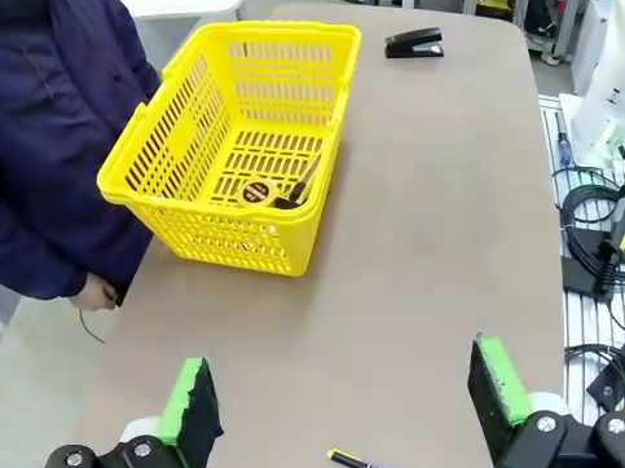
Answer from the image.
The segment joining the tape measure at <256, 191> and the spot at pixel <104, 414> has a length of 378 millimeters.
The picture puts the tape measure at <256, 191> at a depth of 679 millimeters.
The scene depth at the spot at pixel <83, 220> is 733 millimeters.
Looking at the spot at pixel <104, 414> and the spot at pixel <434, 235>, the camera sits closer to the spot at pixel <104, 414>.
